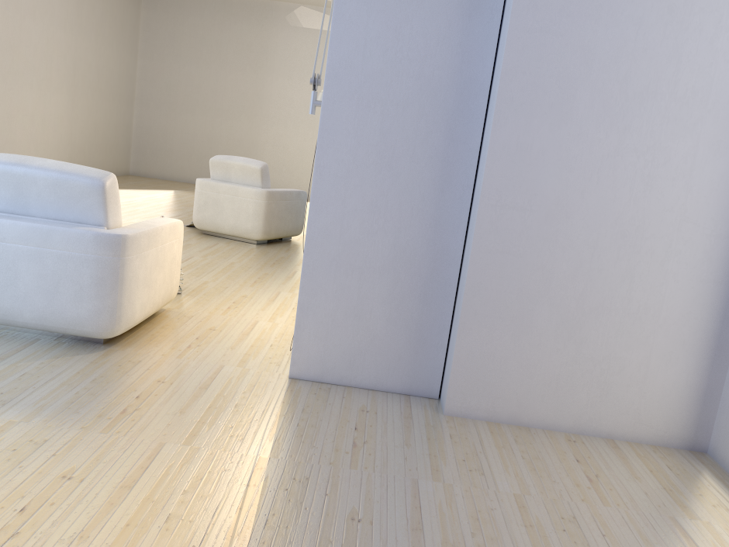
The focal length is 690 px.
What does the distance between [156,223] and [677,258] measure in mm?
2534

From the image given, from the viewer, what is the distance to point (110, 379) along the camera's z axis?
2.93 metres

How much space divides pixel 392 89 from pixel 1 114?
7592 mm

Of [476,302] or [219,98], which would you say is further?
[219,98]

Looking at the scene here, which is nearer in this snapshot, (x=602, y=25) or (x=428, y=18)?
(x=602, y=25)

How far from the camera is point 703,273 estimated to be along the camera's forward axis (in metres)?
2.91

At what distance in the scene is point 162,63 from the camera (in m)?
13.1

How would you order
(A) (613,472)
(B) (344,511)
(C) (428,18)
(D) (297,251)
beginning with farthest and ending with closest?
1. (D) (297,251)
2. (C) (428,18)
3. (A) (613,472)
4. (B) (344,511)

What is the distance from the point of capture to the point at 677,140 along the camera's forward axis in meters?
2.82

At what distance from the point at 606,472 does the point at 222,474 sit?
4.86ft

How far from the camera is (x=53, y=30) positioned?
32.2 ft

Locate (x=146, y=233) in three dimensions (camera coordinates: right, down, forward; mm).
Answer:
(-1086, -197, 3408)

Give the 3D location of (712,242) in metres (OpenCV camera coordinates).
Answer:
(1.45, -0.13, 2.89)

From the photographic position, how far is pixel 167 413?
2664 mm

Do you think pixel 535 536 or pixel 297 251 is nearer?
pixel 535 536

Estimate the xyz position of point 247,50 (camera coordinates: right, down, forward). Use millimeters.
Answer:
(-2213, -4217, 13056)

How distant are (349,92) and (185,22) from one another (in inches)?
442

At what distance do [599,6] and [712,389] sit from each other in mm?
1676

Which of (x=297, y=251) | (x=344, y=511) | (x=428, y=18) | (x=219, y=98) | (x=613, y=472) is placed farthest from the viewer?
(x=219, y=98)

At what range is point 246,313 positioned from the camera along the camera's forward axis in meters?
4.30

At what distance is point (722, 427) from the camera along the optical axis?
2.96 m

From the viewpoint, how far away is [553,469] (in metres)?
2.65

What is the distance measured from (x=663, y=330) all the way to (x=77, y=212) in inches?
107
